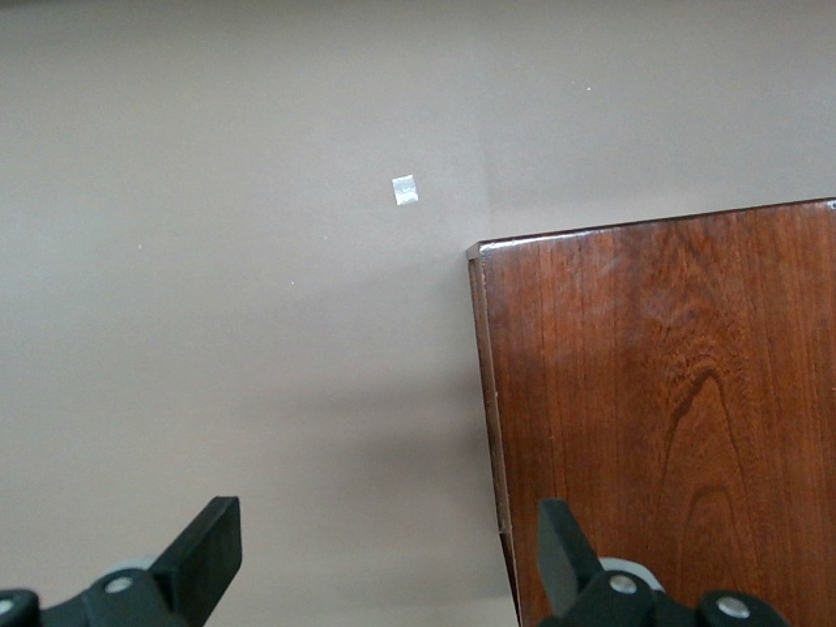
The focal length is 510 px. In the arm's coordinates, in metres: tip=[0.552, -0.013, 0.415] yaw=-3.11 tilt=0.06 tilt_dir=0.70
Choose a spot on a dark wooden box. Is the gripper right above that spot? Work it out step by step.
Dark wooden box: pixel (666, 418)
Where the gripper would land: (430, 328)
Gap right in the picture ≈ 0.181 m
Gap up in the picture ≈ -0.041 m
Picture right, in the arm's axes = (cos(yaw), sin(yaw)) = (cos(-3.11), sin(-3.11)) = (-1.000, -0.032)
Picture up, in the arm's axes = (-sin(yaw), cos(yaw)) = (0.032, -1.000)
Move = gap right * picture right + gap up * picture up = 0.181 * (-1.000, -0.032) + (-0.041) * (0.032, -1.000) = (-0.182, 0.035) m
New position = tip + move = (0.552, -0.013) + (-0.182, 0.035) = (0.370, 0.022) m
Length of the move = sqrt((-0.182)^2 + 0.035^2) = 0.185 m
Lined up (within 0.02 m)? 0.185 >= 0.02, so no
